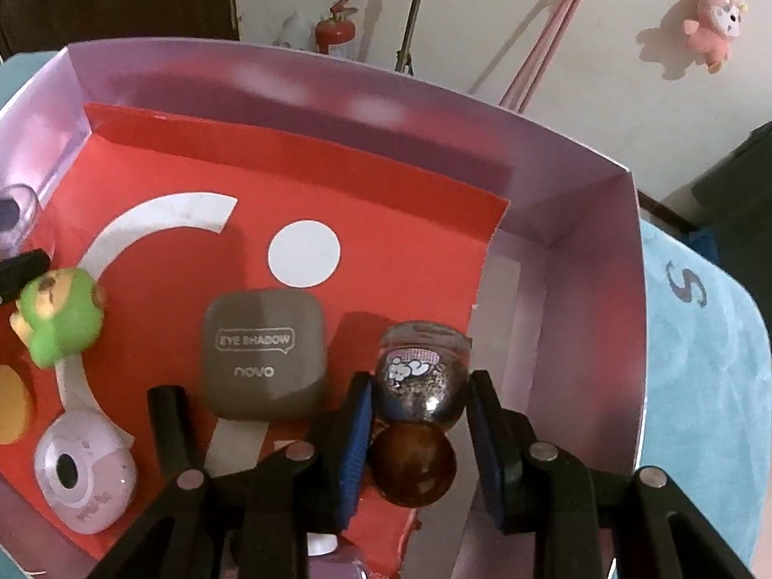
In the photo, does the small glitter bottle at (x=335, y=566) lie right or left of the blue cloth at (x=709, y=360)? Left
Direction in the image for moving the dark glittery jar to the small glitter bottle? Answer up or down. Down
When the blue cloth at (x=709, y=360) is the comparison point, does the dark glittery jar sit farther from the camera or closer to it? Closer
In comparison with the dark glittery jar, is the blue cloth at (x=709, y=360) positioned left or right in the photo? Right
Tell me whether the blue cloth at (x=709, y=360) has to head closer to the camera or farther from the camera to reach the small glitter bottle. Closer
